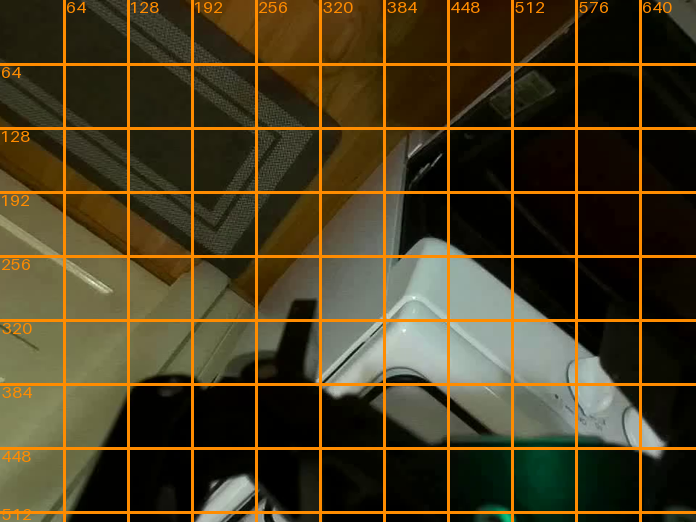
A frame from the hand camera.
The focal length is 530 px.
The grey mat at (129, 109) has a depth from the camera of 1219 mm.
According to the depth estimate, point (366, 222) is 809 mm from the camera.
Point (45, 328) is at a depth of 1070 mm.
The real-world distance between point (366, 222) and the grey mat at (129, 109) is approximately 725 mm.
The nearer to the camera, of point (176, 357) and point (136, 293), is point (176, 357).
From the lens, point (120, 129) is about 1240 mm away.
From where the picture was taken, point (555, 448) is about 93 mm away.
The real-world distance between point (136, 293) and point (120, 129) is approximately 385 mm.
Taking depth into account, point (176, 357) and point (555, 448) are 1044 mm apart.
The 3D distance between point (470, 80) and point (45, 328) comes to 1029 mm.
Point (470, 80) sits 1174 mm from the camera.
